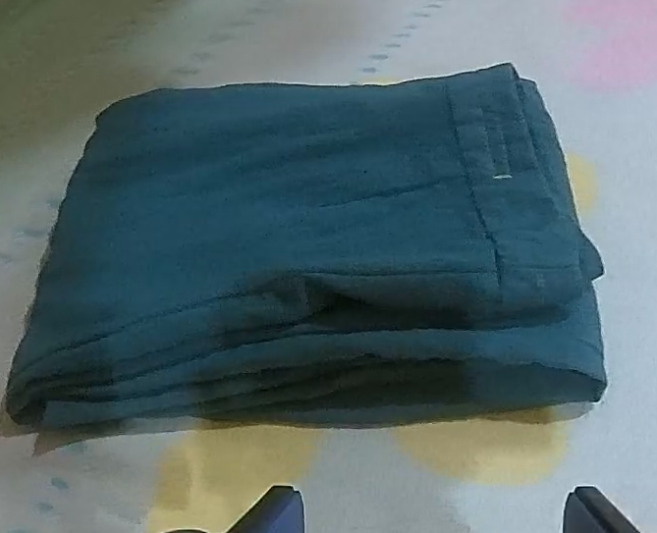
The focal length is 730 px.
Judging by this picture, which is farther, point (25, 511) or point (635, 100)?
point (635, 100)

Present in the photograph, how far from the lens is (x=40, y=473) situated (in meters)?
0.293

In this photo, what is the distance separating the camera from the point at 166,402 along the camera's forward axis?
29.4cm

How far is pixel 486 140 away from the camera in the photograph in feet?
0.991

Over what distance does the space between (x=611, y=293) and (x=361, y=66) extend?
0.252 metres

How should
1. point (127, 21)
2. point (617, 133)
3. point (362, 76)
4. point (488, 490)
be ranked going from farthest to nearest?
point (127, 21), point (362, 76), point (617, 133), point (488, 490)

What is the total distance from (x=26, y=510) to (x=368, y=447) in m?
0.150

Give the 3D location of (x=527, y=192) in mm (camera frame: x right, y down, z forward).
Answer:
(78, -30, 281)

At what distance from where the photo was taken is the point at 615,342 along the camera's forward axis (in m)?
0.278

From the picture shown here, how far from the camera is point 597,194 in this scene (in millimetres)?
345

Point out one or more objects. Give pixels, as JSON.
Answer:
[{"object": "teal pants", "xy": [311, 262]}]

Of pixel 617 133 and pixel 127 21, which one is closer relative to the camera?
pixel 617 133

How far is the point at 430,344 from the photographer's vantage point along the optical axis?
264mm

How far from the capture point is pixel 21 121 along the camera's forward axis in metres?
0.550

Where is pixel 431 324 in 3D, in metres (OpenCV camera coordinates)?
(0.038, 0.021, 0.268)

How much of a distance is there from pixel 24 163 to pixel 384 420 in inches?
14.07

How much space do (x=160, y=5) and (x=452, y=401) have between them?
52.8 centimetres

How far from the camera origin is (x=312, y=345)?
10.85 inches
